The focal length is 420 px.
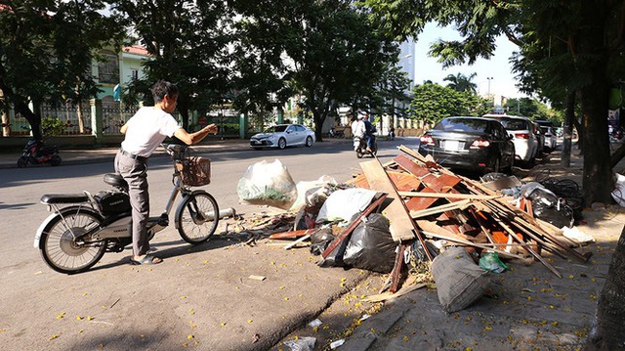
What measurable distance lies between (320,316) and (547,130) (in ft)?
84.6

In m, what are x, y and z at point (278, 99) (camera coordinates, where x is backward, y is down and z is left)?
(-29.36, -5.28, 2.34)

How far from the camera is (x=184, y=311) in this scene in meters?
3.38

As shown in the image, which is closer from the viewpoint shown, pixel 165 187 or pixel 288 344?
pixel 288 344

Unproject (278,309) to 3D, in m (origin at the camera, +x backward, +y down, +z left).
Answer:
(-3.48, 1.10, 0.28)

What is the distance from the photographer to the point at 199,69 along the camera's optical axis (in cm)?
2384

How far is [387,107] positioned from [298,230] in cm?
4170

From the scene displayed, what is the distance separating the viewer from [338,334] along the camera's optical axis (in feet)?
10.5

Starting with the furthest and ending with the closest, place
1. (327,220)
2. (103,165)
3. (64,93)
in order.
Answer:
1. (64,93)
2. (103,165)
3. (327,220)

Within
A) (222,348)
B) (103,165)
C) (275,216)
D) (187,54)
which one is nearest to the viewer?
(222,348)

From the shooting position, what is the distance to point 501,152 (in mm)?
10445

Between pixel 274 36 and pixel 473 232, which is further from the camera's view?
pixel 274 36

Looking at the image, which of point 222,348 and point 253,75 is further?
point 253,75

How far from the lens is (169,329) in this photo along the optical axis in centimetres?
311

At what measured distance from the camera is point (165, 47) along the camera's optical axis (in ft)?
77.6

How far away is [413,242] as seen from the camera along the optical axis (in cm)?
442

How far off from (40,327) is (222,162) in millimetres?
12436

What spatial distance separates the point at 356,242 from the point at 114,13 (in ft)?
78.1

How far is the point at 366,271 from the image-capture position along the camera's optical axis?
4.39 m

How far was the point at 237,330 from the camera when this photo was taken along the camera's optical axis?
3117 mm

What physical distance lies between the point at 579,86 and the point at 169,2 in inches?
848

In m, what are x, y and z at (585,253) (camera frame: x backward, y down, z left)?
(-4.80, 0.89, -3.09)

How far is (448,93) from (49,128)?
5653 centimetres
